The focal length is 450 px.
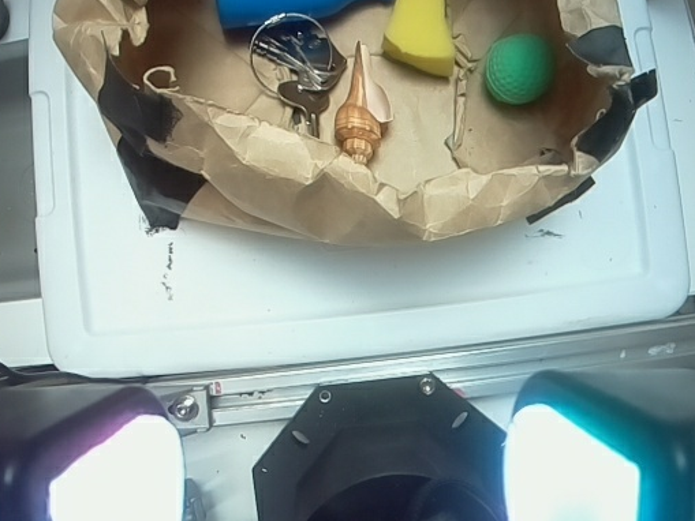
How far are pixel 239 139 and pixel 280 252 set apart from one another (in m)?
0.12

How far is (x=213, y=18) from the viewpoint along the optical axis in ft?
0.89

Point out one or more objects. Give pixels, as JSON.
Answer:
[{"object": "green ball-shaped sponge", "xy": [516, 70]}]

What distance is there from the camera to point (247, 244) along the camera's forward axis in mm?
279

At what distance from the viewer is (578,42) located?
0.19 meters

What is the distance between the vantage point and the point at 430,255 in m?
0.28

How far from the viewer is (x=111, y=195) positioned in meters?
0.28

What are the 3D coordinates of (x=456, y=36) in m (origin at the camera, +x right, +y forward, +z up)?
(0.069, 0.279, 0.141)

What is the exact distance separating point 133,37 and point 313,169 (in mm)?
111

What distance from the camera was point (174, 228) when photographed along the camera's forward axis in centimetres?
27.8

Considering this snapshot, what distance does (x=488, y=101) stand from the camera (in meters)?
0.28

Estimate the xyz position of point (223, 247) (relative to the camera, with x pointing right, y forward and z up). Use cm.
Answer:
(-7.7, 27.9, 0.8)

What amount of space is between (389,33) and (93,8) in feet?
0.53

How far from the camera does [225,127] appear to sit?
0.16 meters

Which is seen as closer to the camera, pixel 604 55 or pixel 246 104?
pixel 604 55

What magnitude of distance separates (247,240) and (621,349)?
0.817 feet
